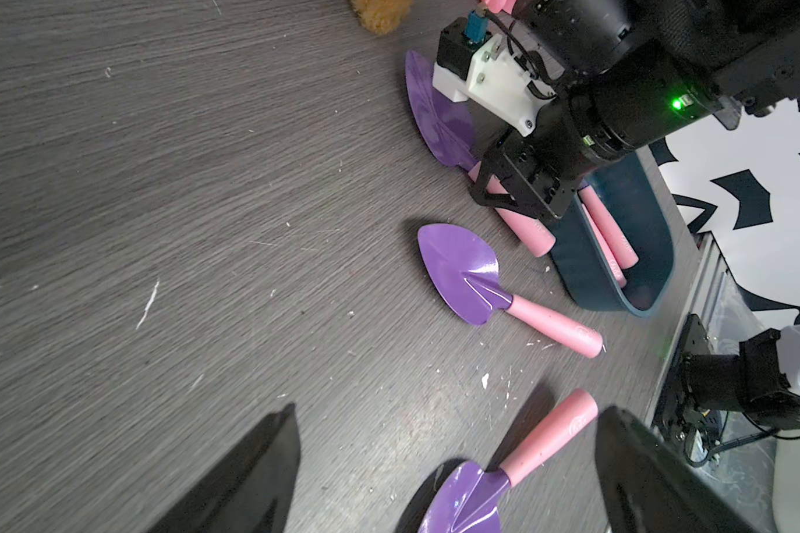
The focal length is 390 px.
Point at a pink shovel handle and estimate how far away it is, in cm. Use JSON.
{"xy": [576, 410], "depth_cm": 33.4}
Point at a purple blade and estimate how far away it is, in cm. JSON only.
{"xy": [443, 119], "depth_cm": 36.0}
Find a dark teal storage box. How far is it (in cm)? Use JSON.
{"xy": [622, 185], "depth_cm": 48.0}
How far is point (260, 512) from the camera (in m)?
0.083
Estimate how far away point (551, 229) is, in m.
0.396
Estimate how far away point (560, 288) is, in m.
0.420
